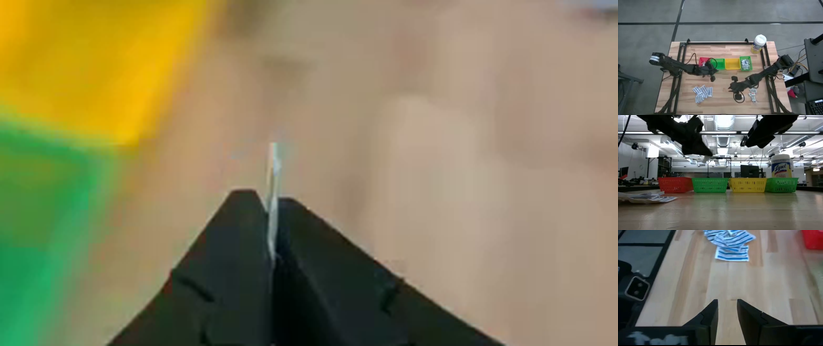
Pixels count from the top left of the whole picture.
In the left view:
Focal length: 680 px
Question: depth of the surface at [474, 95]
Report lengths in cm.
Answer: The surface at [474, 95] is at a depth of 33.9 cm.

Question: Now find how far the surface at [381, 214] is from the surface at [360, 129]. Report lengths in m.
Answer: The surface at [381, 214] lies at a distance from the surface at [360, 129] of about 0.044 m.

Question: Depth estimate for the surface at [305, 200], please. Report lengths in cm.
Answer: The depth of the surface at [305, 200] is 28.2 cm.

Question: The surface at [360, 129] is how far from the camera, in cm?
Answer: In camera coordinates, the surface at [360, 129] has a depth of 31.1 cm.

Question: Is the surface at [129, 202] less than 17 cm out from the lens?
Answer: no

